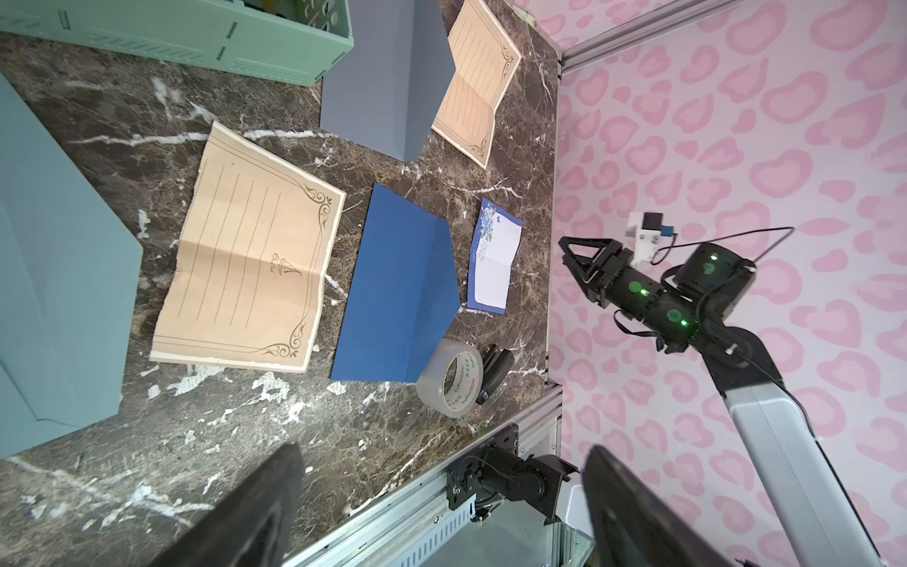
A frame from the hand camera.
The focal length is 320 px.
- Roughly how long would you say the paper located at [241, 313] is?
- ~182 millimeters.
